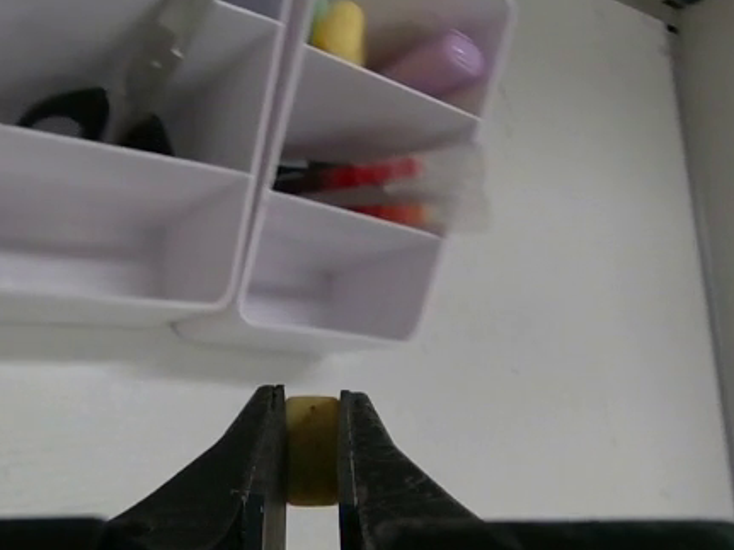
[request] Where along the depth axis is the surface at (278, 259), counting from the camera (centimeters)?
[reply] Depth: 33.7 centimeters.
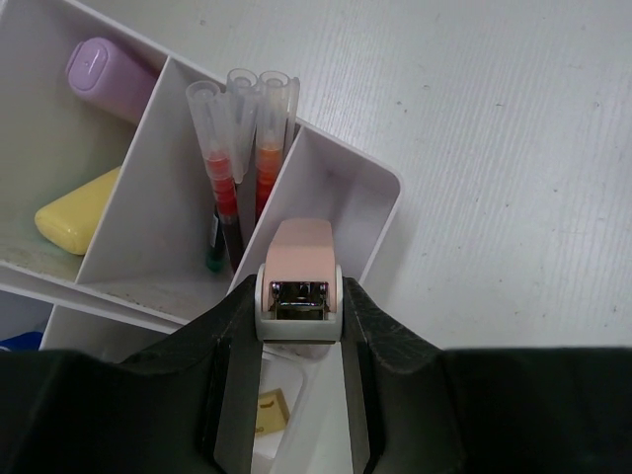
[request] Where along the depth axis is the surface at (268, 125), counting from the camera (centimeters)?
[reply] Depth: 14.8 centimeters.
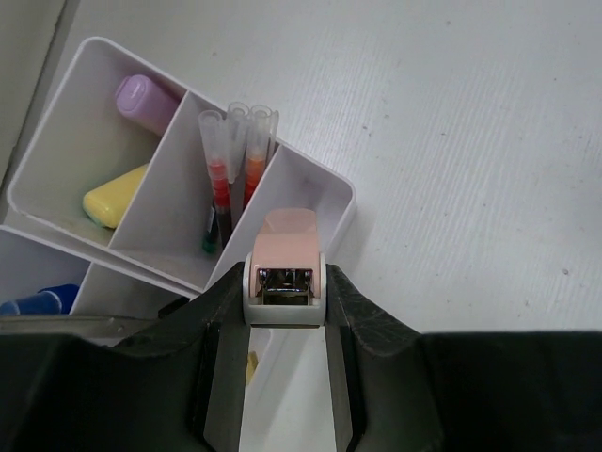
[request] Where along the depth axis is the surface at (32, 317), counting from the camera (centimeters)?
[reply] Depth: 17.3 centimeters.
